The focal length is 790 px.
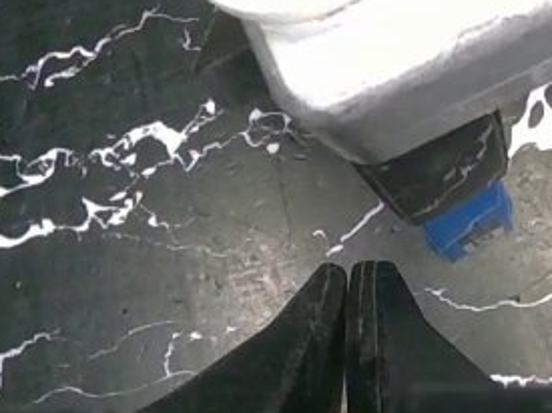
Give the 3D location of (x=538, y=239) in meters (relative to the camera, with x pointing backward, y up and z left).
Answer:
(-0.266, -0.012, -0.091)

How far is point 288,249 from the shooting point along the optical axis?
28.6 cm

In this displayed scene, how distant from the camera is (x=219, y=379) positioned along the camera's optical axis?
8.9cm

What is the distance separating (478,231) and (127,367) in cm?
13.6

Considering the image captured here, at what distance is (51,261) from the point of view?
30.7 centimetres

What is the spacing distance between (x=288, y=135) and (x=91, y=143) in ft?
0.244

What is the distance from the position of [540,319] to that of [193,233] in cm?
12.8

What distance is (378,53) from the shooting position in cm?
8.0

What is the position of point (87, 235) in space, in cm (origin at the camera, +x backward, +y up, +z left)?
(-30.4, -1.1, 6.8)

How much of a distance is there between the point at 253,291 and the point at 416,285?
6.27 inches

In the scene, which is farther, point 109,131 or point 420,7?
point 109,131

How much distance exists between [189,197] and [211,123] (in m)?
0.028

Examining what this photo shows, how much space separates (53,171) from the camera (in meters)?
0.308

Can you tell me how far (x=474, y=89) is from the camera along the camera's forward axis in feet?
0.293

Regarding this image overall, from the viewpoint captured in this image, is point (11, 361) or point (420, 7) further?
point (11, 361)

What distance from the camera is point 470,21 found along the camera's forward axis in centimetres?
7.7

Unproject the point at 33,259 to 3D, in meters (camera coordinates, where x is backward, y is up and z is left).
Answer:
(-0.308, -0.019, 0.089)

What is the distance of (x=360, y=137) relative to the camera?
91mm

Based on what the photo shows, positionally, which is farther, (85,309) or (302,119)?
(85,309)

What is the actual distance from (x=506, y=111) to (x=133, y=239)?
14.3 centimetres

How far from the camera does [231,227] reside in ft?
0.956
